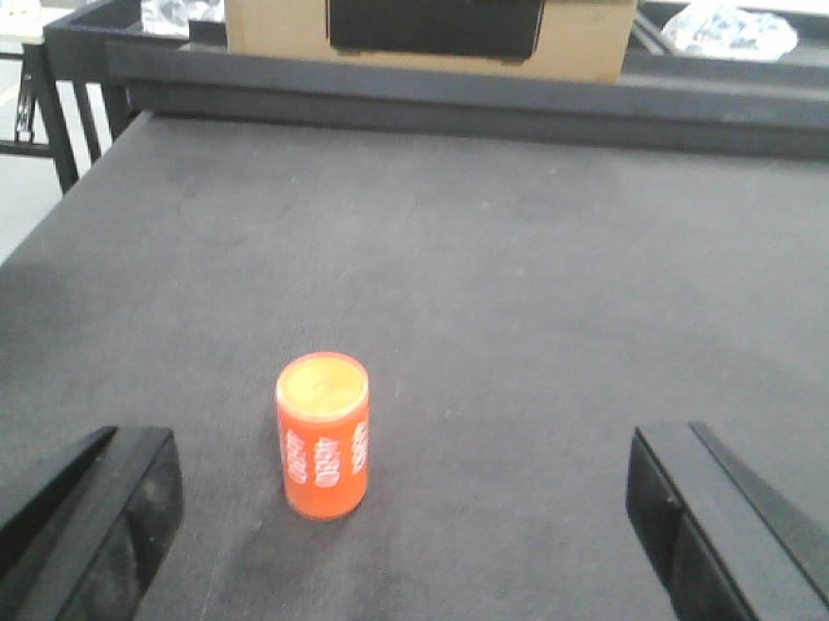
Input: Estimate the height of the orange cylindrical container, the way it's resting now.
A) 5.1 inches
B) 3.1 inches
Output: B
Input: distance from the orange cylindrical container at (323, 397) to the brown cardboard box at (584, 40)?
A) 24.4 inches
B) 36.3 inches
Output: A
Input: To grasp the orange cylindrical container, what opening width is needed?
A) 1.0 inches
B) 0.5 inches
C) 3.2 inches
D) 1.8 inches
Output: D
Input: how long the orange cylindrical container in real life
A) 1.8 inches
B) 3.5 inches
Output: B
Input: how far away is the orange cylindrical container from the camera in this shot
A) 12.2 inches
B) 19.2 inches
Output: A
